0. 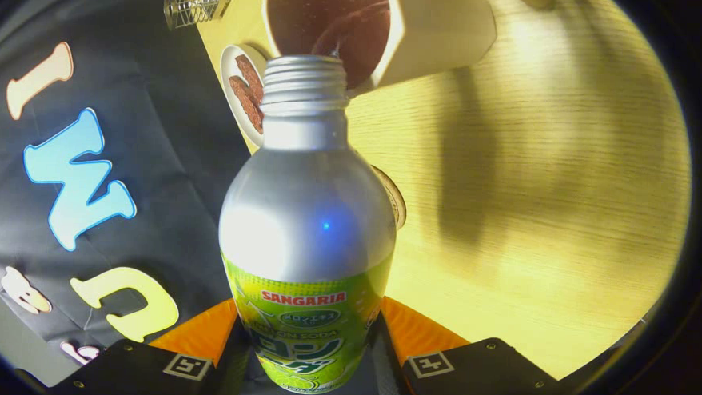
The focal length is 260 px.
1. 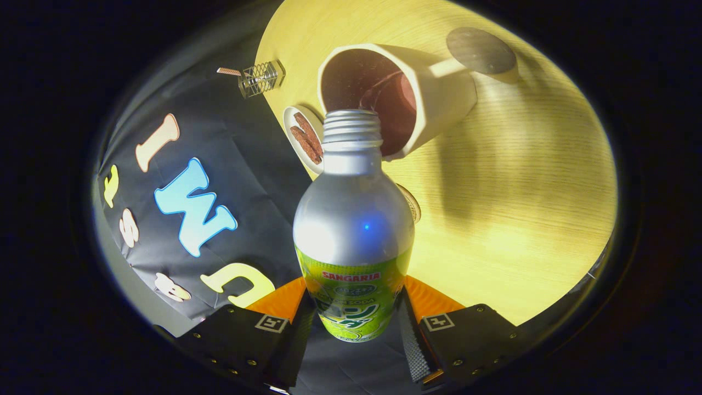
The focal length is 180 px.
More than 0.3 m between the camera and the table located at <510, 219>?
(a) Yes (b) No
(b)
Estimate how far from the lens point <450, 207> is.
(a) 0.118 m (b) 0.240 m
(b)
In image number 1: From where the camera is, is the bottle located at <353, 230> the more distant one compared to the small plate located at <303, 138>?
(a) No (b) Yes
(a)
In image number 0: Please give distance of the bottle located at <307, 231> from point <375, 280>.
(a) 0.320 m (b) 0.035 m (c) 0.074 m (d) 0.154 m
(b)
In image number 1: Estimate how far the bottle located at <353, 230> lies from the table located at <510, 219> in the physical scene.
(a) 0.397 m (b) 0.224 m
(b)
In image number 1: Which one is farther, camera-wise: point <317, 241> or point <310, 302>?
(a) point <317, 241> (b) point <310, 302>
(b)
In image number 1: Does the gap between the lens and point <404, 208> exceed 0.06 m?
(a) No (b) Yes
(b)
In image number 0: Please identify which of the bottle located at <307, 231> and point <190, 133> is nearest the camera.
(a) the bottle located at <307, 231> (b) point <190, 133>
(a)
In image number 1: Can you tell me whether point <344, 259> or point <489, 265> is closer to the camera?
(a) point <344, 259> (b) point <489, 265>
(a)
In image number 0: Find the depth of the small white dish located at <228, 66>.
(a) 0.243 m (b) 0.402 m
(b)
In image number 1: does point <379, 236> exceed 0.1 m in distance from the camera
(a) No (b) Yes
(a)
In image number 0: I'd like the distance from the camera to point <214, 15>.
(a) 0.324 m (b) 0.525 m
(a)
